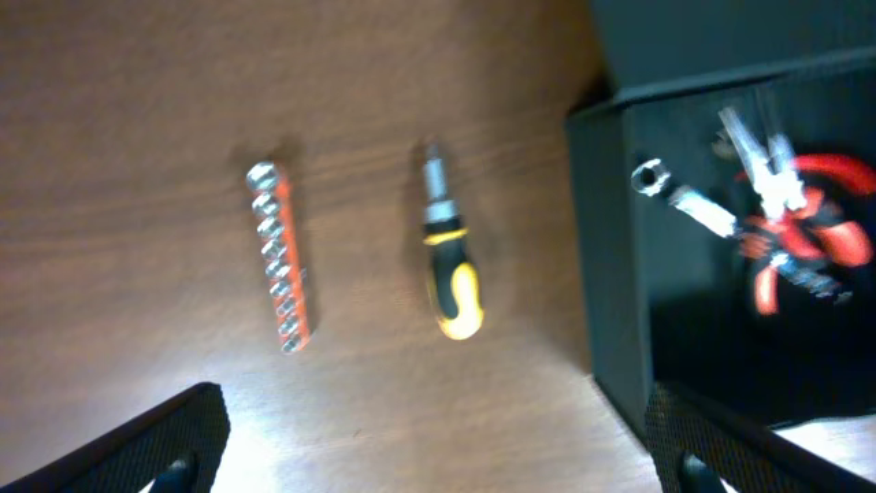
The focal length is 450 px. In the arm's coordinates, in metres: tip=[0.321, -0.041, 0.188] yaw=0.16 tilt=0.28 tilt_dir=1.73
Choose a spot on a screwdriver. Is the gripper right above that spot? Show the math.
Screwdriver: pixel (455, 285)
Going straight down, the gripper lands at: (438, 252)
Gap right in the picture: about 0.010 m
Gap up in the picture: about -0.020 m
Picture right, in the arm's axes = (cos(yaw), sin(yaw)) = (cos(0.16), sin(0.16)) = (0.987, 0.159)
Picture up, in the arm's axes = (-sin(yaw), cos(yaw)) = (-0.159, 0.987)
Move = gap right * picture right + gap up * picture up = 0.010 * (0.987, 0.159) + (-0.020) * (-0.159, 0.987) = (0.013, -0.018) m
Goal = tip + move = (0.321, -0.041) + (0.013, -0.018) = (0.334, -0.059) m
Distance to move = sqrt(0.013^2 + (-0.018)^2) = 0.022 m
Lined up (within 0.02 m)? 0.022 >= 0.02, so no
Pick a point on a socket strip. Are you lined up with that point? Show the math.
Socket strip: pixel (268, 184)
Going straight down, the gripper lands at: (438, 252)
Gap right in the picture: about -0.101 m
Gap up in the picture: about 0.039 m
Picture right, in the arm's axes = (cos(yaw), sin(yaw)) = (cos(0.16), sin(0.16)) = (0.987, 0.159)
Picture up, in the arm's axes = (-sin(yaw), cos(yaw)) = (-0.159, 0.987)
Move = gap right * picture right + gap up * picture up = -0.101 * (0.987, 0.159) + 0.039 * (-0.159, 0.987) = (-0.106, 0.022) m
Goal = tip + move = (0.321, -0.041) + (-0.106, 0.022) = (0.215, -0.019) m
Distance to move = sqrt((-0.106)^2 + 0.022^2) = 0.108 m
Lined up (within 0.02 m)? 0.108 >= 0.02, so no
